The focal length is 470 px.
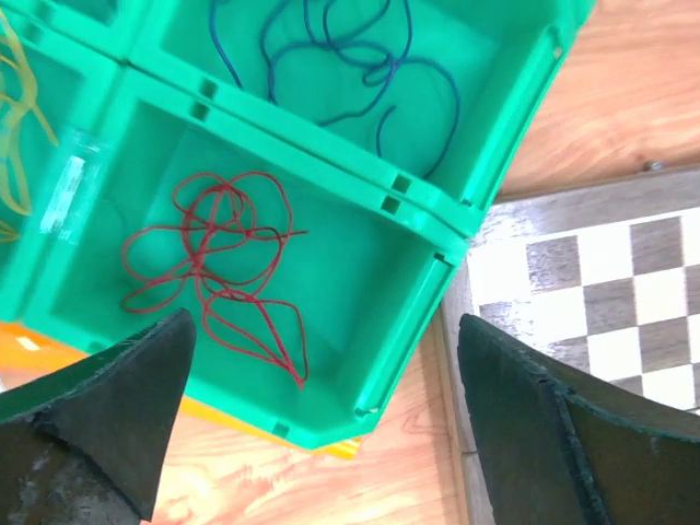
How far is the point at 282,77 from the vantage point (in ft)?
0.87

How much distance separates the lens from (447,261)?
24.8 cm

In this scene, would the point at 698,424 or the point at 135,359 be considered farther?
the point at 135,359

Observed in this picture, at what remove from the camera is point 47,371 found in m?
0.24

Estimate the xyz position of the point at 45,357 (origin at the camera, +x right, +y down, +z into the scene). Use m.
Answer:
(-0.160, 0.050, 0.239)

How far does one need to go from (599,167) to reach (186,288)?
0.26 m

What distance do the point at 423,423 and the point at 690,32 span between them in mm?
284

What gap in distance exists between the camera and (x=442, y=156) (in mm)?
275

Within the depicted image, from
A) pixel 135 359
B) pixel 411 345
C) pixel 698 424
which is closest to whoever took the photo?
pixel 698 424

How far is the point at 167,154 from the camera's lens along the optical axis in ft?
0.84

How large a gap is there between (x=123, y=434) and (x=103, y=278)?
0.562ft

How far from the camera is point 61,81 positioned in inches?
9.09

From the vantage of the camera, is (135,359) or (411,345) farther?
(411,345)

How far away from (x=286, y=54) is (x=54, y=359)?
207mm

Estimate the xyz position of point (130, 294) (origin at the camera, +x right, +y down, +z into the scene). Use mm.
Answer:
(-125, 18, 262)

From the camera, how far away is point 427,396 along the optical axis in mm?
301

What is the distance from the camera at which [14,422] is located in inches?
2.45

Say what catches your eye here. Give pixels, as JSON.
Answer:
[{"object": "red cable", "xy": [222, 263]}]
